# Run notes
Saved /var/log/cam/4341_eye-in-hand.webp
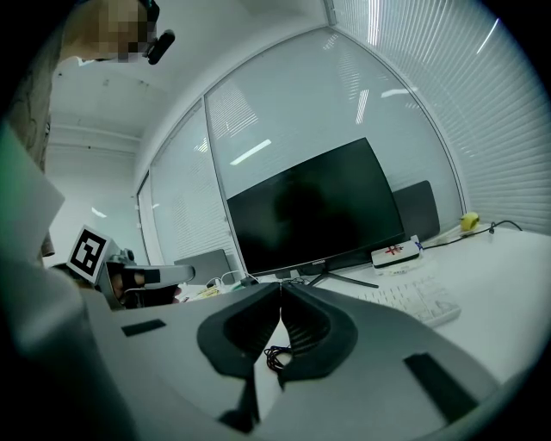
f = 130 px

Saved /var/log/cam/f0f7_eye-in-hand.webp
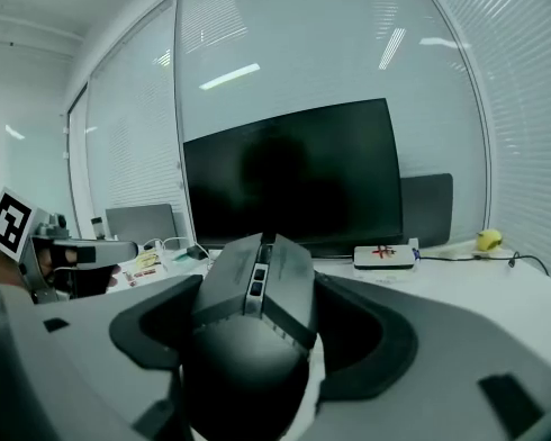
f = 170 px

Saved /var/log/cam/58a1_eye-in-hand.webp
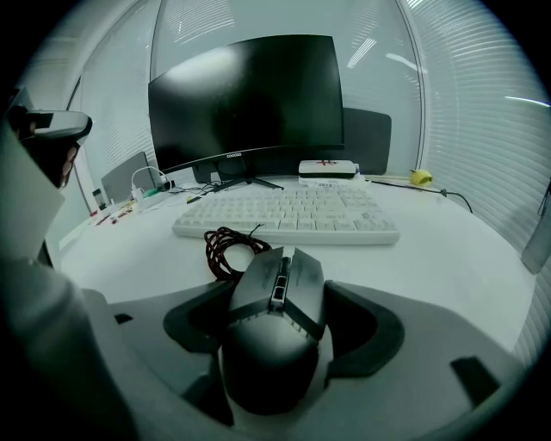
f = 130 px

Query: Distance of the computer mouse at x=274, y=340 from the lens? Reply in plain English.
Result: 2.4 inches or so.
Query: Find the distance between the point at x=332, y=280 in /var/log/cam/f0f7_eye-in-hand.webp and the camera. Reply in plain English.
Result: Somewhere near 3.6 inches.
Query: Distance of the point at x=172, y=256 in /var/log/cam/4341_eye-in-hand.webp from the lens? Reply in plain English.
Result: Close to 45.4 inches.
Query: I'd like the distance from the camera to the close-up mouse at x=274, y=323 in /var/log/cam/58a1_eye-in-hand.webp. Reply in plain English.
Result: Around 2.8 inches.
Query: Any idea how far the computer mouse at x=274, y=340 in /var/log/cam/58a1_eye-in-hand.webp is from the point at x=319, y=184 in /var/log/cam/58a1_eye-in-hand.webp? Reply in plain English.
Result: Approximately 13.7 inches.
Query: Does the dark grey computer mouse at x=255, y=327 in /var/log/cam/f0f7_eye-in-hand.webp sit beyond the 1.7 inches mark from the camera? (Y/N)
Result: Y
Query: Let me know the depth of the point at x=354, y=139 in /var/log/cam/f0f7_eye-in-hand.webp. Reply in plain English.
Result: 14.8 inches from the camera.
